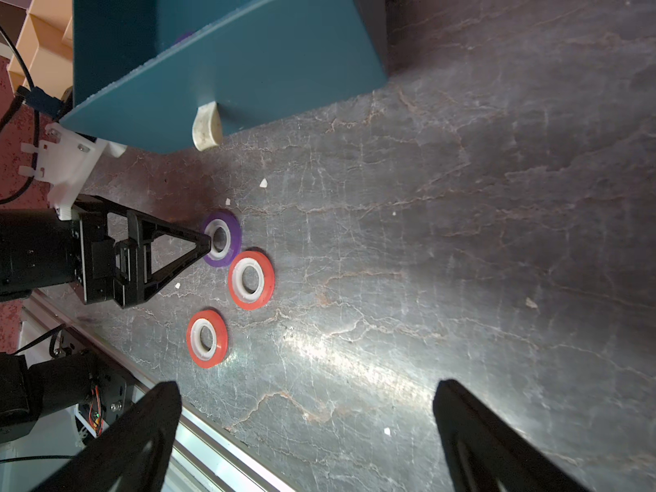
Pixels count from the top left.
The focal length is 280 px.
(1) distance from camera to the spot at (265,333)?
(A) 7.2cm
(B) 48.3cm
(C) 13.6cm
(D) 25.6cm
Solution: D
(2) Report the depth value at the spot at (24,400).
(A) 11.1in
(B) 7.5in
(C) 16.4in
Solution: A
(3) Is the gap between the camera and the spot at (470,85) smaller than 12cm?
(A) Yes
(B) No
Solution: B
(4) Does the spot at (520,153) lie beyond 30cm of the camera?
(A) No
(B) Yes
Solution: A
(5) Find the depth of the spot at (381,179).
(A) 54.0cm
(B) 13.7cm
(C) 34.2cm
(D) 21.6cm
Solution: D
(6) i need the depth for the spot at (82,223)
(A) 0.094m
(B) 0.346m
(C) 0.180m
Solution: C
